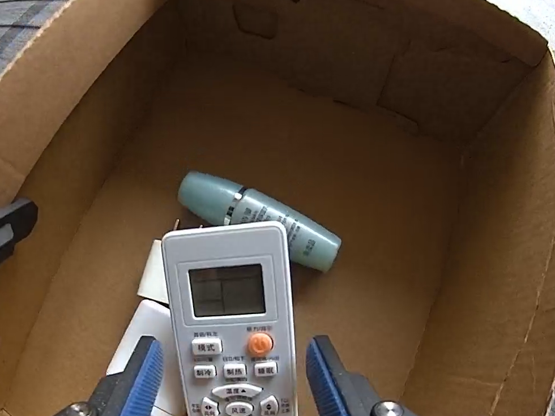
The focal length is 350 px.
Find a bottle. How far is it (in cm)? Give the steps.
Pixel: (215, 200)
Endpoints: (181, 183), (336, 253)
Size in the image = √((336 − 181)² + (253 − 183)²) = 170 px
Physical size ≈ 8.6 cm
Depth = focal length × physical size ÷ size in the image = 350 × 8.6 ÷ 170 = 17.7 cm
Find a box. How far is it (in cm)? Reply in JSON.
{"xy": [328, 77], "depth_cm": 19.5}
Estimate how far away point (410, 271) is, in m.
0.179
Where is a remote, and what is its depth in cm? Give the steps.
Pixel: (228, 276)
Endpoints: (179, 367), (294, 356)
Size in the image = √((294 − 179)² + (367 − 356)²) = 116 px
Physical size ≈ 4.5 cm
Depth = focal length × physical size ÷ size in the image = 350 × 4.5 ÷ 116 = 13.6 cm
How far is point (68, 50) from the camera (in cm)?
12.2
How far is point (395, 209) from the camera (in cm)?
18.9
